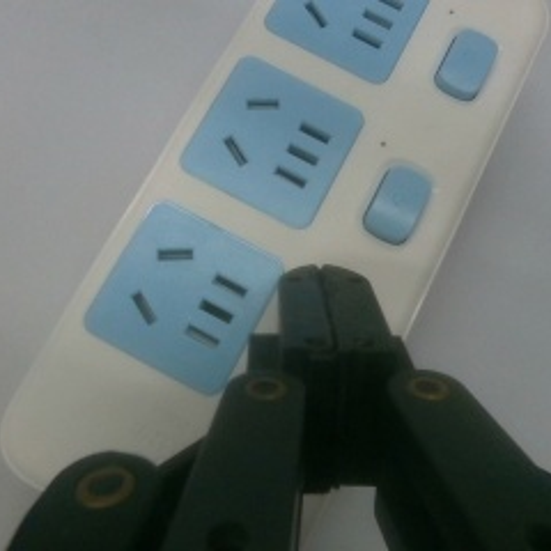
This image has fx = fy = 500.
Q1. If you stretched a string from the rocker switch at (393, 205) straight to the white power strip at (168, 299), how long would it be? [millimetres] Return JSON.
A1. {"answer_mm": 56}

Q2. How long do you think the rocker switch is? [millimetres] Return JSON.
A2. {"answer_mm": 18}

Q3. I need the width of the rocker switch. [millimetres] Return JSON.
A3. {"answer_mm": 12}

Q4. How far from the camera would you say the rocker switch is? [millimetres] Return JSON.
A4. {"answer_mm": 115}

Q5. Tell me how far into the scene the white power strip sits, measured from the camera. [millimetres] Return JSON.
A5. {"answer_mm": 110}

